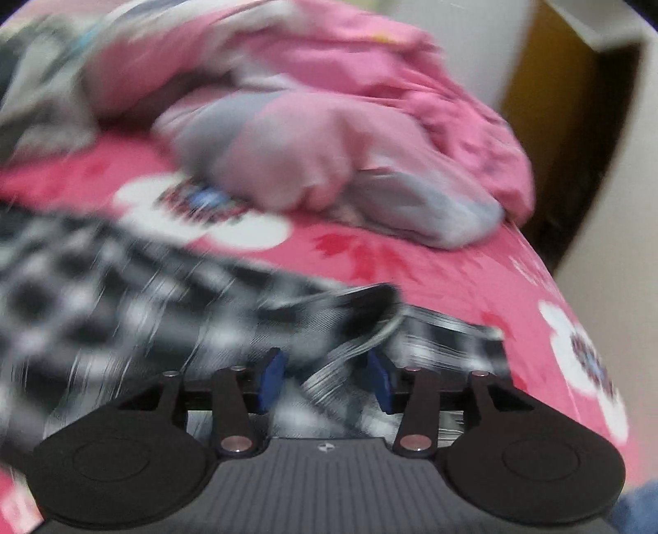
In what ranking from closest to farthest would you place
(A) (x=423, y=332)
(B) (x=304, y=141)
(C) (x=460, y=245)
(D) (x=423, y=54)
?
1. (A) (x=423, y=332)
2. (B) (x=304, y=141)
3. (C) (x=460, y=245)
4. (D) (x=423, y=54)

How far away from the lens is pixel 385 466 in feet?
0.165

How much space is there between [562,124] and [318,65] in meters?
2.136

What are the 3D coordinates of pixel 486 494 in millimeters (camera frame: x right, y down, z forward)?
(28, 38, 40)

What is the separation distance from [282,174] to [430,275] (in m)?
0.204

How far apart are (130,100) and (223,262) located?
47.0cm

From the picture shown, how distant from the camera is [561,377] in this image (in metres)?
0.261

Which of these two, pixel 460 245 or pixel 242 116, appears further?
pixel 460 245

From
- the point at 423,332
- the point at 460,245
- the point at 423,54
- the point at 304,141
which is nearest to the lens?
the point at 423,332

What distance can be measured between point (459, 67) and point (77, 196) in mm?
2212

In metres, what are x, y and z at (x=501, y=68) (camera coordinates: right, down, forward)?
(1.132, -1.409, 1.402)

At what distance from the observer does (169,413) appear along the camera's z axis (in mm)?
61

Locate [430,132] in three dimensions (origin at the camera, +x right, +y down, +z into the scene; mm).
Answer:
(224, -333, 595)

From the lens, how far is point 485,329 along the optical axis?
287 mm

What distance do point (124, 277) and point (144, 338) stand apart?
0.063 meters

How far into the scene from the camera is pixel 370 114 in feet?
1.095

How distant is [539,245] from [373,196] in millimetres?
2274

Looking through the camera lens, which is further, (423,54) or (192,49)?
(423,54)

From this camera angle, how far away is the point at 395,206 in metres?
0.373

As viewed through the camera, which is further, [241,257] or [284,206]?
[284,206]

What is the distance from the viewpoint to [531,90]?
4.508ft

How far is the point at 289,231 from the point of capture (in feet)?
1.097

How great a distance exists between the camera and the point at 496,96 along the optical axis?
1496 millimetres
